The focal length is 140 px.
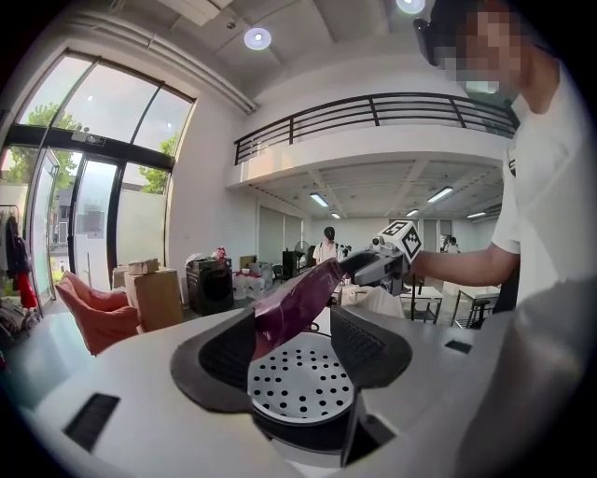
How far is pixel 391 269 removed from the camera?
0.253 m

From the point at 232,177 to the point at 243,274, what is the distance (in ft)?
7.018

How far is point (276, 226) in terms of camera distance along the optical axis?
499.9 centimetres

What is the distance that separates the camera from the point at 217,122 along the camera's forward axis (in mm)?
2580

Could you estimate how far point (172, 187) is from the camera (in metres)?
2.013

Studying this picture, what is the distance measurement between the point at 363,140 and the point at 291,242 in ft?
15.205

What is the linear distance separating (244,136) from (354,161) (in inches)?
106.66

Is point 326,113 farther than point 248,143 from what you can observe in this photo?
No

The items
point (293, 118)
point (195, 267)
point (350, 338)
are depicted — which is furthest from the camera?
point (293, 118)

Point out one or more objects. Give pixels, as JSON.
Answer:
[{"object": "plate", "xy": [301, 379]}, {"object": "lid", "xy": [293, 307]}]

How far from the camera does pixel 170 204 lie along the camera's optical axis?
201.7cm

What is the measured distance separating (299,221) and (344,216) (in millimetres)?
2052

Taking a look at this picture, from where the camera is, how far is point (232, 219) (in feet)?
10.780

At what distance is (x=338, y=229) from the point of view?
642.0cm

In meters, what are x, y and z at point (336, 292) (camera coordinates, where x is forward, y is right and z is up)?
(1.867, 0.594, -0.758)

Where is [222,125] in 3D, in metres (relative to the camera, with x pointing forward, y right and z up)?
(2.702, -1.766, 2.807)

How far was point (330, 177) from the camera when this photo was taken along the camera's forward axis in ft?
10.052

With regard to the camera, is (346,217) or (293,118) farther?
(346,217)
